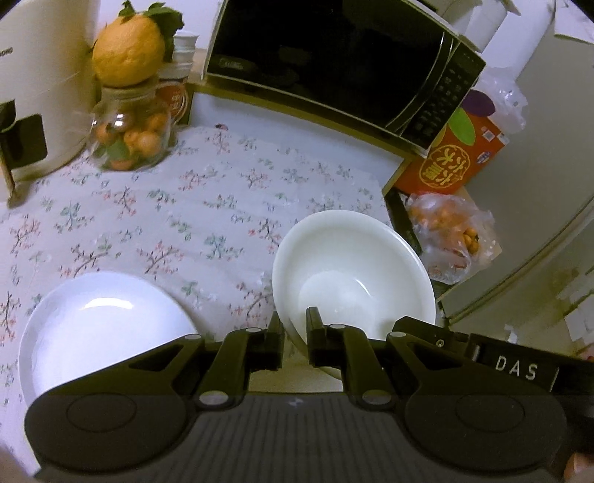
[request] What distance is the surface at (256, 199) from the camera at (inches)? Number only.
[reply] 14.6
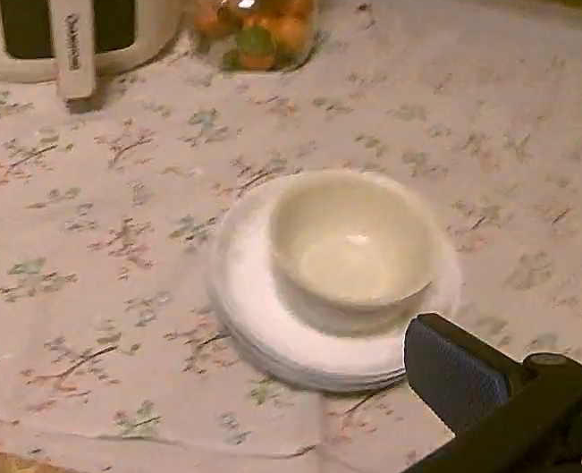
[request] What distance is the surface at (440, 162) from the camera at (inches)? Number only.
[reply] 22.8
